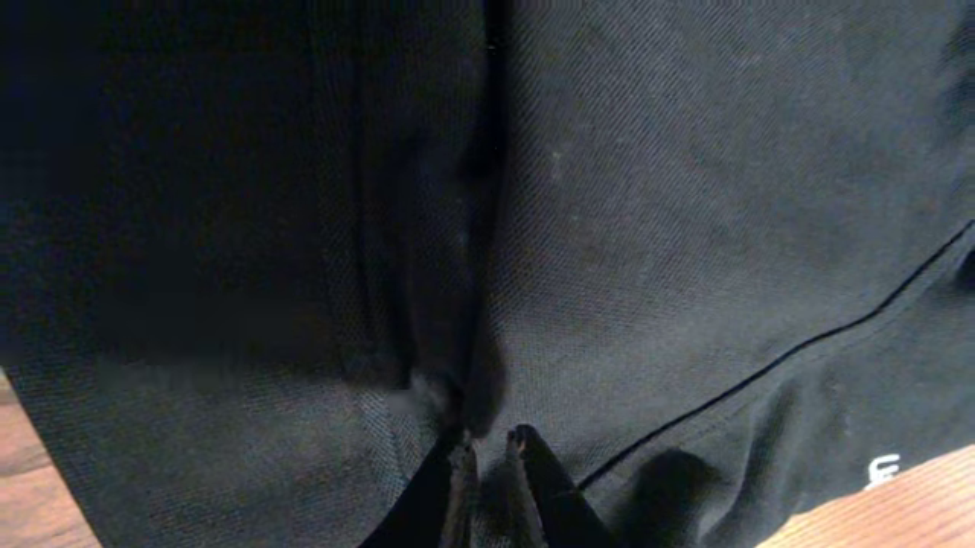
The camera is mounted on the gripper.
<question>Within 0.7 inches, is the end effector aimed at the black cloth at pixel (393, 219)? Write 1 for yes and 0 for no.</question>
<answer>0</answer>
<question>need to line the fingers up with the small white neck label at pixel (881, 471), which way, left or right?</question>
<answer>Right</answer>
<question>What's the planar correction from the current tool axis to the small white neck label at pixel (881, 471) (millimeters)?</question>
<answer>Right by 129 millimeters, down by 57 millimeters</answer>
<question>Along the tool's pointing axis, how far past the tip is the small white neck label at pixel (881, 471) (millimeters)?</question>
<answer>46 millimeters</answer>
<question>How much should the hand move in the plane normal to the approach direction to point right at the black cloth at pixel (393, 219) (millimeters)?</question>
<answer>Left by 19 millimeters, up by 38 millimeters</answer>
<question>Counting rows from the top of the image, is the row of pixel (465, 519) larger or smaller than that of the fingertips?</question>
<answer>Larger</answer>
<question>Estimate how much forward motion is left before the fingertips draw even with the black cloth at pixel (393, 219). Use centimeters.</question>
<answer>2.5 centimeters</answer>
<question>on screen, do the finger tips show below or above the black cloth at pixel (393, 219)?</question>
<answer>Below</answer>
